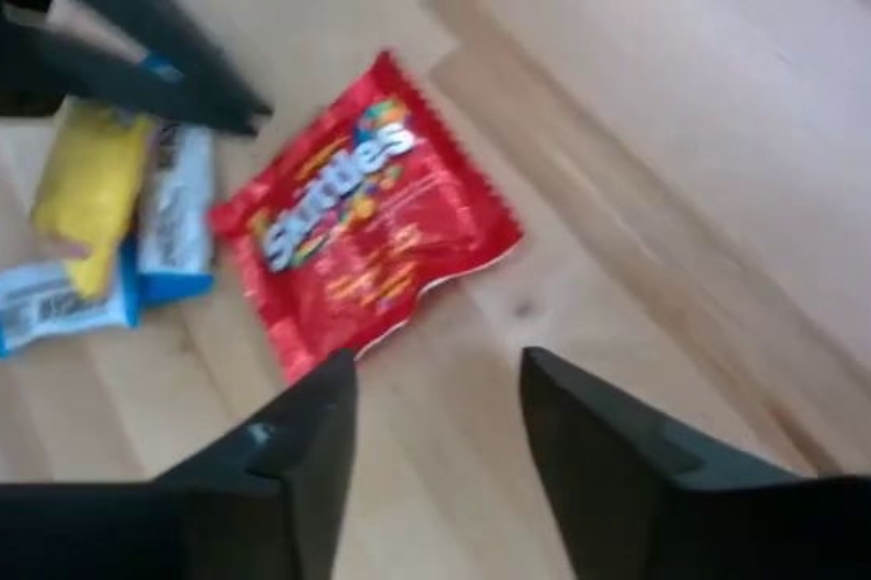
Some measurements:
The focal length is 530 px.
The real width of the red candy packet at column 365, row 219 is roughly 80 millimetres.
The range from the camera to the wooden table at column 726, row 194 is 124 millimetres.
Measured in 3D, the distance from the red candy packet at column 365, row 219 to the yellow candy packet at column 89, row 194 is 91 millimetres.
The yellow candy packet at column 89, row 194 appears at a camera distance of 167 millimetres.
